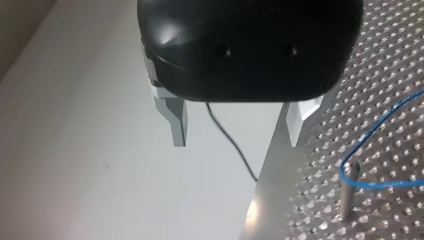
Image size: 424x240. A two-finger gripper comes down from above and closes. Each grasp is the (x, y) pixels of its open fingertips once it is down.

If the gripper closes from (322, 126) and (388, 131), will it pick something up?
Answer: No

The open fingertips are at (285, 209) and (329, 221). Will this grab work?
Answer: No

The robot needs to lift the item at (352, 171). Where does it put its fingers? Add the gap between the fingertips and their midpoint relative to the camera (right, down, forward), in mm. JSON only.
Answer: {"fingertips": [[326, 174], [373, 182]], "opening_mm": 36, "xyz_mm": [112, 41, 256]}

